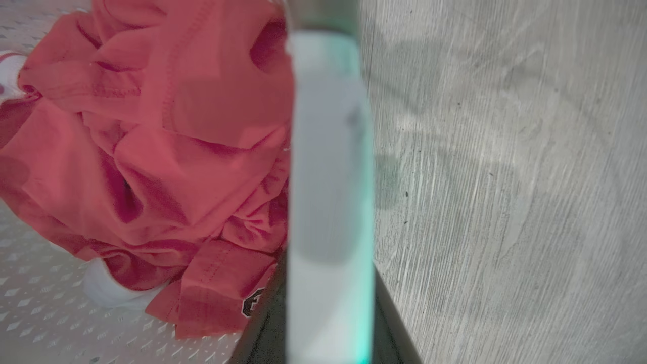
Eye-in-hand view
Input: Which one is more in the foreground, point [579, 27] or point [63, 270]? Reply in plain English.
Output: Point [579, 27], it seems.
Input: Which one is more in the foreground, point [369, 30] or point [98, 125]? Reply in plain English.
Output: Point [98, 125], it seems.
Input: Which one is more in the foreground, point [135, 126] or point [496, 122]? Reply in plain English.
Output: Point [135, 126], it seems.
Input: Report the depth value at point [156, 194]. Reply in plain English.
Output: It's roughly 17.0 centimetres from the lens.
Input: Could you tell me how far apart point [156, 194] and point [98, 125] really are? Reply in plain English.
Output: Straight line: 6.0 centimetres.
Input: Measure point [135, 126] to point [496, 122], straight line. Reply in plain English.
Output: Roughly 26.3 centimetres in a straight line.
